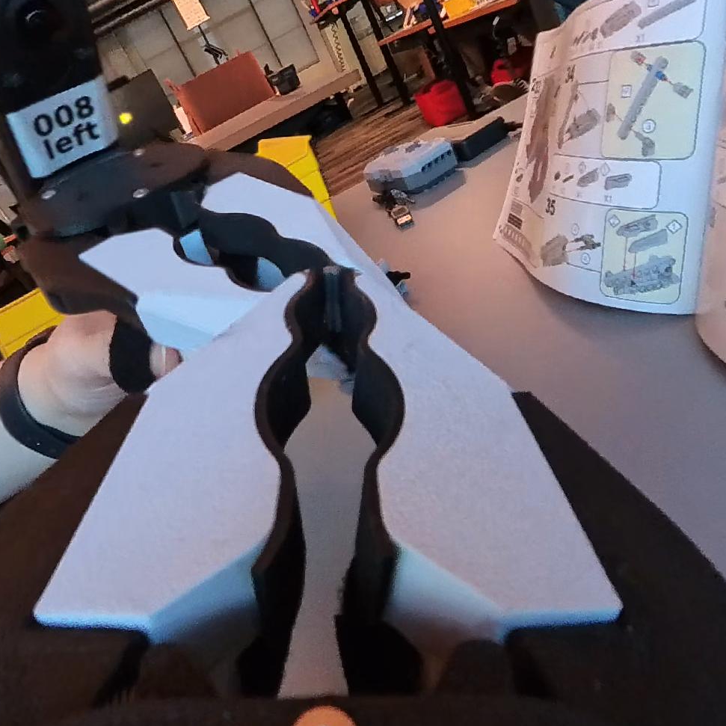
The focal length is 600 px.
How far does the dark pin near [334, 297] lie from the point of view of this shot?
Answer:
About 0.135 m.
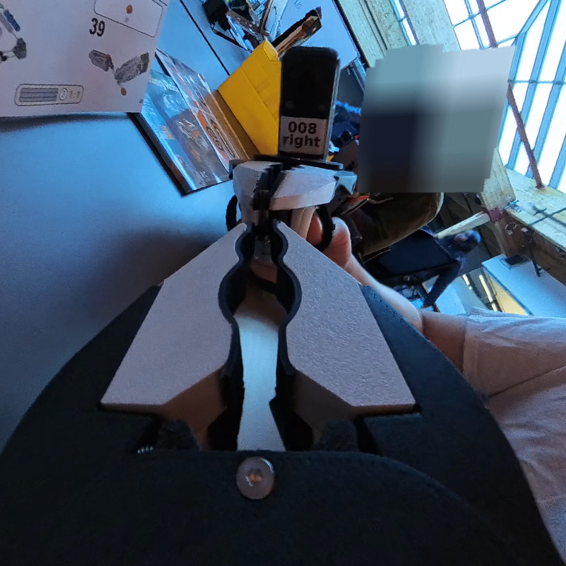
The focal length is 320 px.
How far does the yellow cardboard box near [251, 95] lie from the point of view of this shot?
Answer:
About 0.474 m.
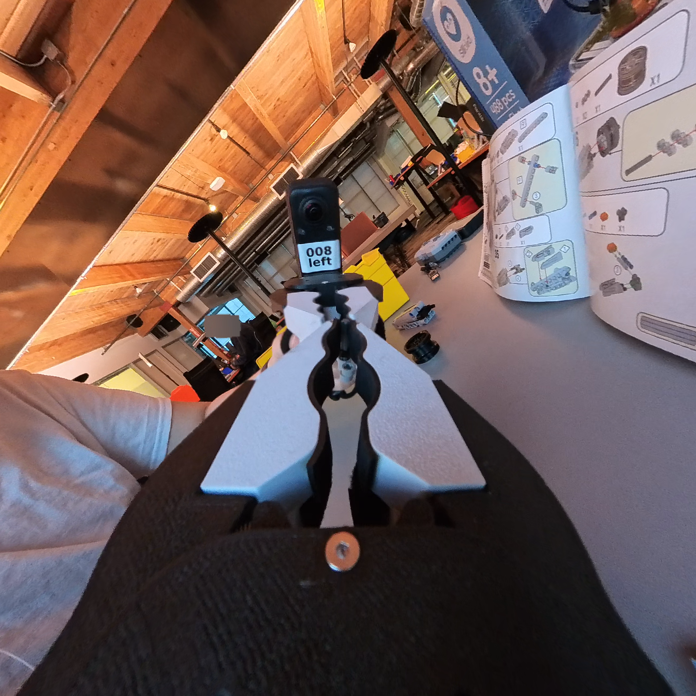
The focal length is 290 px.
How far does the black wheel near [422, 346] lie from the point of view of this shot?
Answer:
About 0.287 m.
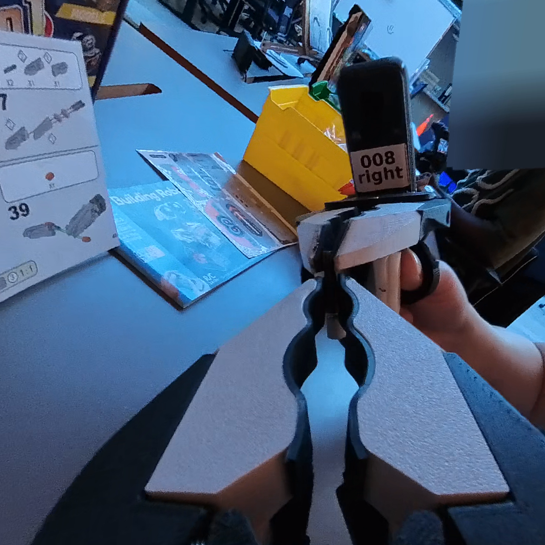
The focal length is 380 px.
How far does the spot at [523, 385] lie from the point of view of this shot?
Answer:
About 0.327 m.
